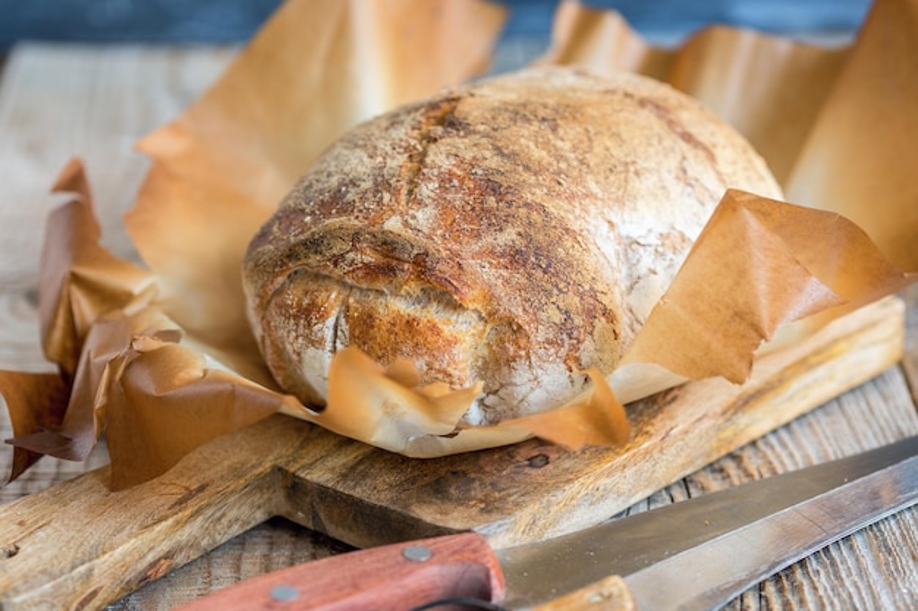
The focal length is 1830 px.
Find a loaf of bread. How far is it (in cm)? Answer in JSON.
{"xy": [494, 235], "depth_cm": 71.1}
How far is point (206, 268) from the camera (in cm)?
85.1
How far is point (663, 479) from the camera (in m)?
0.74
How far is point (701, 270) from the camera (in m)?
0.68
